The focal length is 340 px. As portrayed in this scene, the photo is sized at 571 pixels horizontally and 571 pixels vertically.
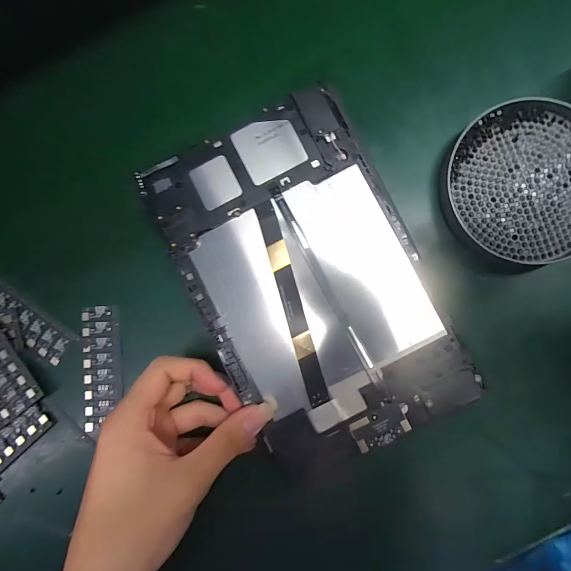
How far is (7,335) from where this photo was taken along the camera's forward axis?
0.286m

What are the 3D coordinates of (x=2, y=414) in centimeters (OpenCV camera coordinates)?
(-21.9, 10.1, 27.8)

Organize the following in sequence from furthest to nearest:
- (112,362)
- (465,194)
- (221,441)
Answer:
(112,362) → (465,194) → (221,441)

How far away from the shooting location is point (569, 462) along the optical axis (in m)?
0.234

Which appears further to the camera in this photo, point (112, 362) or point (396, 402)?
point (112, 362)

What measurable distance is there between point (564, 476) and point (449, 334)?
14.2cm

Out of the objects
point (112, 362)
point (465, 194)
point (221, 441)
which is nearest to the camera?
point (221, 441)

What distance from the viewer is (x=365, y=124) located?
0.862 feet

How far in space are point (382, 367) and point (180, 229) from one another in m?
0.171

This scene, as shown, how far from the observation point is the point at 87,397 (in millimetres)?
278

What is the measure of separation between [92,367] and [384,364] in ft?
0.744

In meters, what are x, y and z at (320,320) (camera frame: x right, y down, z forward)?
(0.025, 0.025, 0.235)

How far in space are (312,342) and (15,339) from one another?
0.791 feet

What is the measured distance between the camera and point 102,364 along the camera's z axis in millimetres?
278

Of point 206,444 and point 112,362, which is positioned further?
point 112,362

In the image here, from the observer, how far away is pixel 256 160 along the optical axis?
0.792 feet

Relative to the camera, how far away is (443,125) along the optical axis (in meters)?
0.253

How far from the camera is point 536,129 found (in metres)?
0.236

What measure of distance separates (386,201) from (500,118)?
109 mm

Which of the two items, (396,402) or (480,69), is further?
(480,69)

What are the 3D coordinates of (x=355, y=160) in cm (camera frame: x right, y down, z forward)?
(5.0, -8.7, 23.1)

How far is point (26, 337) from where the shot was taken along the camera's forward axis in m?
0.285

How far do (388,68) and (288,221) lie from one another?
15.9 cm
